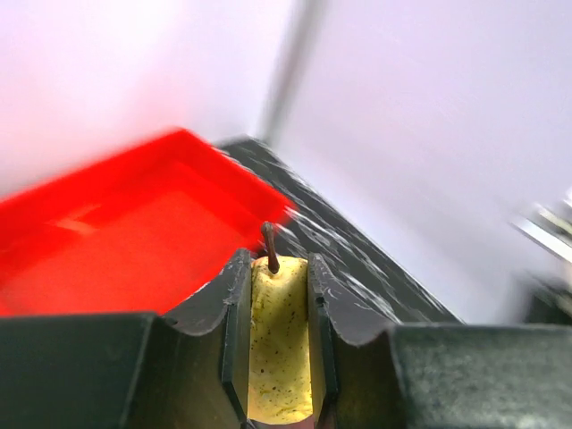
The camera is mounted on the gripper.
the camera and the spot at column 149, row 79 more than 250 millimetres apart?
yep
Tell me how far into the scene the spot at column 79, row 373 sits, measured from the camera. [millimetres] A rough figure will do. Say it as you would aloud.
thirty-one millimetres
Which is at less depth: the spot at column 441, row 206 or the spot at column 235, row 159?
the spot at column 441, row 206
I want the depth gap: how far behind the spot at column 446, row 83 is the spot at column 315, row 62, in millimetres? A rough figure will do. Say it as you would aloud.
one hundred fifty millimetres
Tell me how far into the scene the spot at column 239, row 71 sits, measured from the camera. [millimetres] A rough figure will do. Say it as you would aloud.
seven hundred thirty millimetres
Please determine how far apart the spot at column 446, row 83 and the spot at column 79, row 373 are. [millimetres] A rough figure will do. Say it as you would aloud.
six hundred eighty-one millimetres
